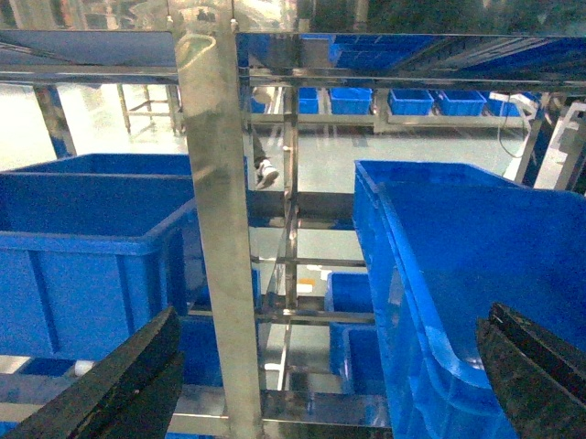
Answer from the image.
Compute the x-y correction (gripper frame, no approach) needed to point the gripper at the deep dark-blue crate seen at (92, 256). Go 0.237 m left and 0.162 m down.
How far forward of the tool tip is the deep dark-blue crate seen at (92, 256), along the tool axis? The deep dark-blue crate seen at (92, 256): 0.260 m.
